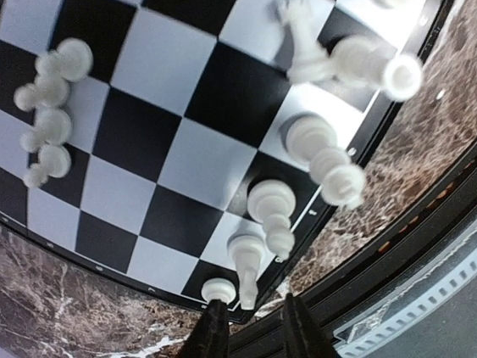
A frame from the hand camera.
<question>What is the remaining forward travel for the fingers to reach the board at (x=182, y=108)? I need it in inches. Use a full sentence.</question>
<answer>Measured along the approach axis, the fingertips are short of the board by 1.6in.</answer>
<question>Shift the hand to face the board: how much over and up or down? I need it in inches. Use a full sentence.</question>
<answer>Before approaching the board, the arm must first move 1.1in left and 2.4in up.</answer>
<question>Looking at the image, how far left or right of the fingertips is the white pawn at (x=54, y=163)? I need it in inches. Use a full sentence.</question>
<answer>The lateral shift required before the jaws line up with the white pawn at (x=54, y=163) is 3.3in left.</answer>
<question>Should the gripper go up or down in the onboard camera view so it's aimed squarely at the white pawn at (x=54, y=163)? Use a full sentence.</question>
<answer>Going by the hand-eye camera, the hand must shift toward the white pawn at (x=54, y=163) up.</answer>
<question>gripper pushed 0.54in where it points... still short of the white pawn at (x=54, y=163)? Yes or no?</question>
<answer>Yes</answer>
